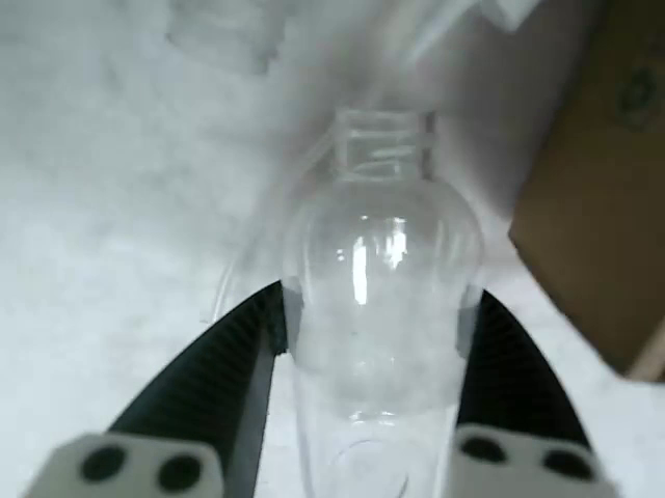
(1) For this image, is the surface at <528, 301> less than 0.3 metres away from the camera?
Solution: Yes
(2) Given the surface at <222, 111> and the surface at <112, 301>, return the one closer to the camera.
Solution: The surface at <222, 111>
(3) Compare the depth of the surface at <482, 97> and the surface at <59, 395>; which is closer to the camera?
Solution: The surface at <482, 97>
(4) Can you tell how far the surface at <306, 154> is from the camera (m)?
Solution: About 0.134 metres
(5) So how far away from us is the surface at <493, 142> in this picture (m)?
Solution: About 0.133 metres
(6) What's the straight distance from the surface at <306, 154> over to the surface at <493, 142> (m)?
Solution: About 0.053 metres
